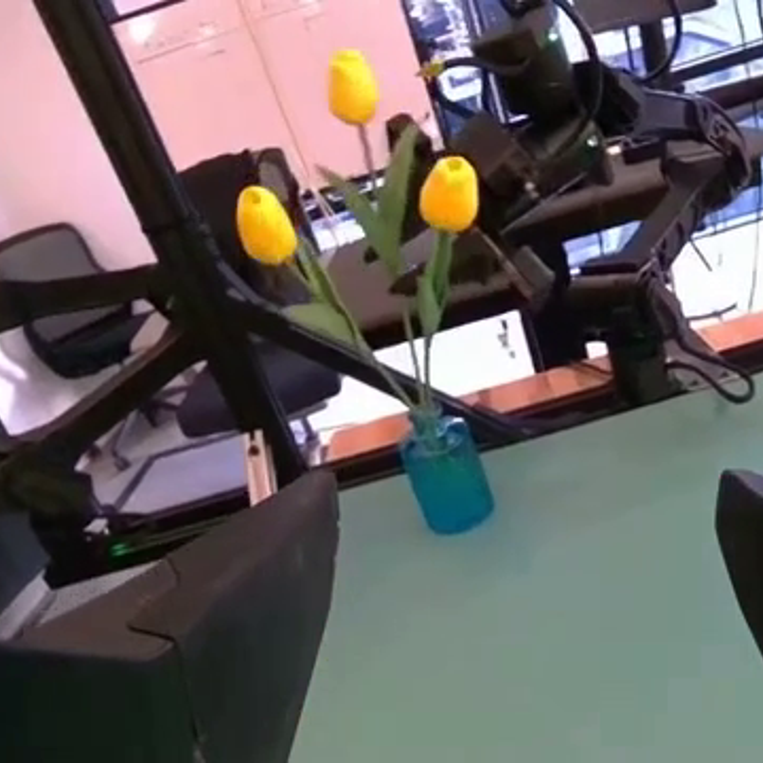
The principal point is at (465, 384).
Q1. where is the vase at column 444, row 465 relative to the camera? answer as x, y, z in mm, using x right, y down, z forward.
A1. (-27, 68, 564)

